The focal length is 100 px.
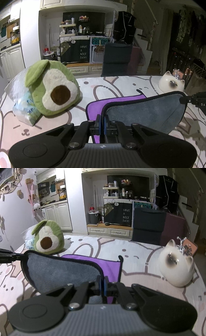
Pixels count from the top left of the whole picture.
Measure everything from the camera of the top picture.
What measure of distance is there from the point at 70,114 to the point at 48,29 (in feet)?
7.350

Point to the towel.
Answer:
[145, 113]

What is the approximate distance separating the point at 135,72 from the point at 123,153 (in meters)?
2.373

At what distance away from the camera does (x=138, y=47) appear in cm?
174.9

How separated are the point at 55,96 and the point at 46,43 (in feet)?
7.061

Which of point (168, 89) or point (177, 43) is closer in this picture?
point (168, 89)

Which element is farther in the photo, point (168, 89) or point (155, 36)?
point (155, 36)

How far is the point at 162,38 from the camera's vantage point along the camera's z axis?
85.35 inches

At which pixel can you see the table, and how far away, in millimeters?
(113,88), 465 millimeters

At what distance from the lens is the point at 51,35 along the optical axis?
1651 millimetres

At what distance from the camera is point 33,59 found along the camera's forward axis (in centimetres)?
148.9

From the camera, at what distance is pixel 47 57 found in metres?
1.641

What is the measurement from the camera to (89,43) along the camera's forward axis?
1.722 meters

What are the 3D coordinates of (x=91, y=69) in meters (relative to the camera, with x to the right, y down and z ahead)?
(-0.241, -0.535, 2.039)

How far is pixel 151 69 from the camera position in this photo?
2.485 metres

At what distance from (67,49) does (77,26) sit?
1.762ft

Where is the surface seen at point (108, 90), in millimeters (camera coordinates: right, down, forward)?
(28, -16, 443)

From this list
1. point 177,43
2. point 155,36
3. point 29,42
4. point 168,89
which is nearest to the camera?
point 168,89

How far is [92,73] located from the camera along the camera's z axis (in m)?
2.100
